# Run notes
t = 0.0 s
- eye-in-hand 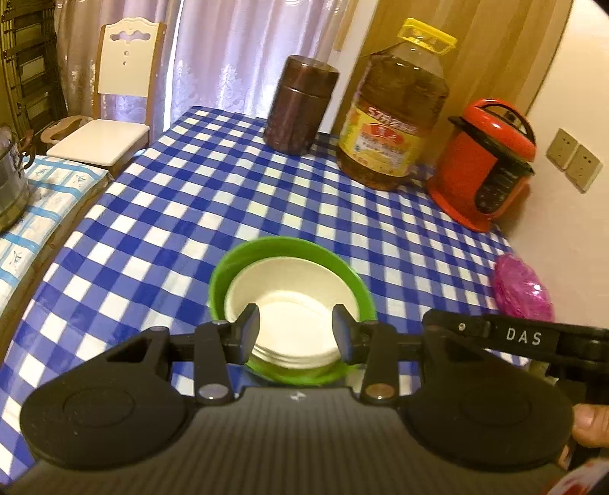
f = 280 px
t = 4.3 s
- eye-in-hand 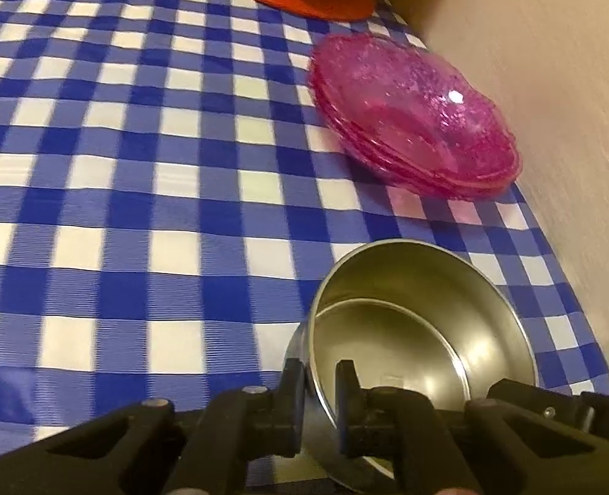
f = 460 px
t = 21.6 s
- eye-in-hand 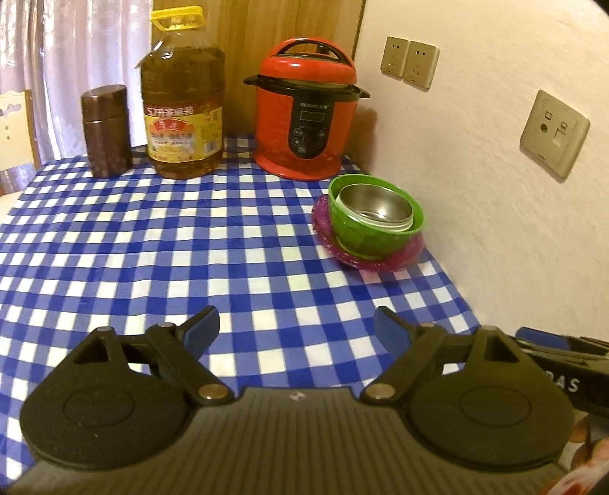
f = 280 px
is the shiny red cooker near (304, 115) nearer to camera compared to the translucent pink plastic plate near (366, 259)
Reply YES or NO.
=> NO
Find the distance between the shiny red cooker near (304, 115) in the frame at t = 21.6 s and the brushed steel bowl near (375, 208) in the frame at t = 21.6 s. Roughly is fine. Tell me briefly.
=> ~213mm
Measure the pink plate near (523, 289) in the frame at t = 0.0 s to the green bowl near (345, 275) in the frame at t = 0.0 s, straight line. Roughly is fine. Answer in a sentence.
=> The distance is about 447mm.
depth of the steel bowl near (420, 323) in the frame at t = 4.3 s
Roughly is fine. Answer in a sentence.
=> The depth is 225mm.
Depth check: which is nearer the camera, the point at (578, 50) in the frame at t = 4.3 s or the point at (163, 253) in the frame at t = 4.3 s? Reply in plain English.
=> Should be the point at (163, 253) in the frame at t = 4.3 s.
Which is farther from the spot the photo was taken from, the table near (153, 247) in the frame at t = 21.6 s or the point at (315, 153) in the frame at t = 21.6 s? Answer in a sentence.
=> The point at (315, 153) in the frame at t = 21.6 s is the farther one.
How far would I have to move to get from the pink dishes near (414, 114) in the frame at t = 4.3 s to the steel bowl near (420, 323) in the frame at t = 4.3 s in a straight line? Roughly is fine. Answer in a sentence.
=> They're about 231mm apart.
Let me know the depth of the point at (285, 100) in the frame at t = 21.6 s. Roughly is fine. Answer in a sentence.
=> The point at (285, 100) in the frame at t = 21.6 s sits about 473mm away.
